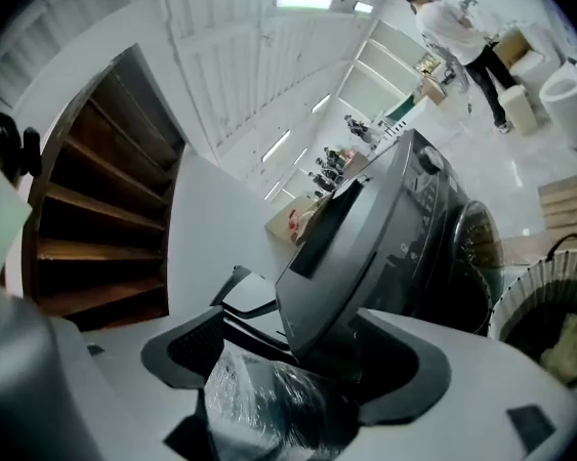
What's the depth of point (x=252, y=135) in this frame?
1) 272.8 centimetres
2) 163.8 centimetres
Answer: 1
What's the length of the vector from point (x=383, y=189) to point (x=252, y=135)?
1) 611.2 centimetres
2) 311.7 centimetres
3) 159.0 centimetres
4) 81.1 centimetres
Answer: 2
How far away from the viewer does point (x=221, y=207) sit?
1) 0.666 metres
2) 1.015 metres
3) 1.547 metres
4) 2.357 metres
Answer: 3
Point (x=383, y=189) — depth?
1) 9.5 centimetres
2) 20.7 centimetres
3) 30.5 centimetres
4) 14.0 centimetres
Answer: 3
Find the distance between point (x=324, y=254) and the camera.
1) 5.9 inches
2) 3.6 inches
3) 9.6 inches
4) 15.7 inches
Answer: 4
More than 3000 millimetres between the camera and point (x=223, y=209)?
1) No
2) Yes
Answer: 1
